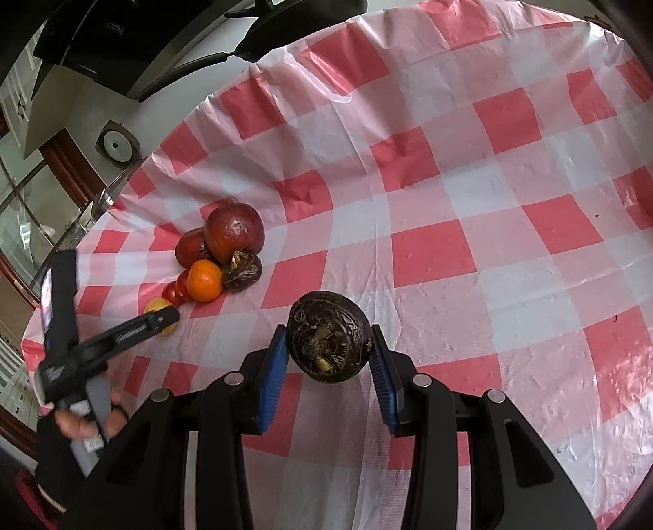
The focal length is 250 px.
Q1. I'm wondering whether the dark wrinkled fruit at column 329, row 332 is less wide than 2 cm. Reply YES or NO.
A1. NO

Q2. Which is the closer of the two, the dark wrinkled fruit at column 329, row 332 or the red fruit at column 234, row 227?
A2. The dark wrinkled fruit, I think.

